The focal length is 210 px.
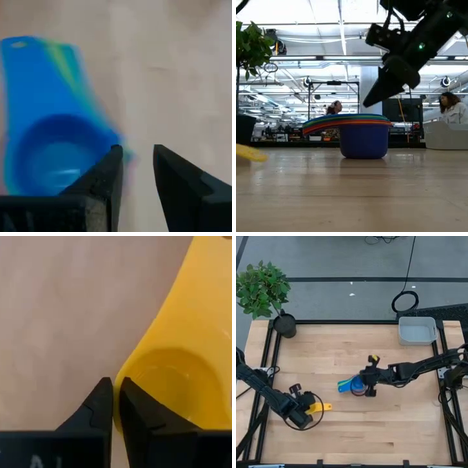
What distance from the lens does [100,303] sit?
0.123m

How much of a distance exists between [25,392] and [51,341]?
3.7cm

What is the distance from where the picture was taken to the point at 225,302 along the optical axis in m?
0.113

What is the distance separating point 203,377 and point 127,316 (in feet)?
0.173

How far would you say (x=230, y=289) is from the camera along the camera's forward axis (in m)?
0.113

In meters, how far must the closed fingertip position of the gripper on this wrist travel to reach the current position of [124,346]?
0.026

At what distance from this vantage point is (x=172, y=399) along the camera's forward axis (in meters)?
0.115

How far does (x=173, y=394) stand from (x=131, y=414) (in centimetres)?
4.7

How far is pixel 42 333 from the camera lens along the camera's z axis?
0.127 metres

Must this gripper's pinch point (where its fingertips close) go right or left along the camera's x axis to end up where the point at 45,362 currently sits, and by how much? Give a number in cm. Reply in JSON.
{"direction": "left", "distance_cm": 4.3}

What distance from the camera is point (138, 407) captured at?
0.240ft

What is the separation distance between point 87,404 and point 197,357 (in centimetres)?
6.7

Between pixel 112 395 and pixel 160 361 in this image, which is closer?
pixel 112 395

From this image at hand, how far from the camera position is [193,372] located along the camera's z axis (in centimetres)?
11.5

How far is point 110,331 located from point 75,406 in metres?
0.050

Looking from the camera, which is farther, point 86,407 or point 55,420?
point 55,420

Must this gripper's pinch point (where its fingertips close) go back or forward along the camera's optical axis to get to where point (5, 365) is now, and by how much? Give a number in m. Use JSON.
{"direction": "forward", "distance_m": 0.020}

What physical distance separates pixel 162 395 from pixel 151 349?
0.026 meters

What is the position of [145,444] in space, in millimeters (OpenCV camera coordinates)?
(9, 27, 62)

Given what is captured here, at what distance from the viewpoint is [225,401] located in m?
0.111

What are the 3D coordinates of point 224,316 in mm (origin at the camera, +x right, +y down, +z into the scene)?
(56, -18, 113)

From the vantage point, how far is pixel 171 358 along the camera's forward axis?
115 millimetres

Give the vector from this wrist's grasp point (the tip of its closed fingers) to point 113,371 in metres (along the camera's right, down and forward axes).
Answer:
(-0.001, -0.009, 0.011)

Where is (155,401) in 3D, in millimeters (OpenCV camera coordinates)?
(14, 18, 79)

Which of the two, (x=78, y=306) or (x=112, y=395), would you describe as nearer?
(x=112, y=395)
